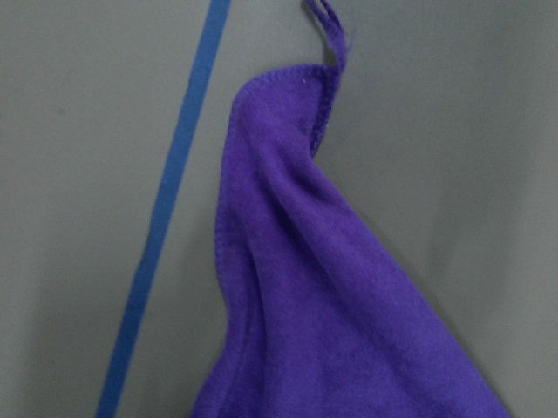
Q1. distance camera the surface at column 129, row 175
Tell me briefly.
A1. Roughly 20.2 cm from the viewpoint.

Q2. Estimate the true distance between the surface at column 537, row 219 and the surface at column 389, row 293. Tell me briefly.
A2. That's roughly 8.6 cm.

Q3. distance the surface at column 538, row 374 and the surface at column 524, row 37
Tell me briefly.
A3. roughly 17.0 cm

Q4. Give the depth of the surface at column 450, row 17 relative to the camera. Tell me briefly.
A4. Estimated at 19.7 cm.

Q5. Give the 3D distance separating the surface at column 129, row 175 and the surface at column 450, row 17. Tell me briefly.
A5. Approximately 17.7 cm.

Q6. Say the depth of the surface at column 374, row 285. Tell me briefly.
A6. Roughly 18.5 cm from the viewpoint.

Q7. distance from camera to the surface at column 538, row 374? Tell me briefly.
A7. The camera is 20.5 cm from the surface at column 538, row 374.

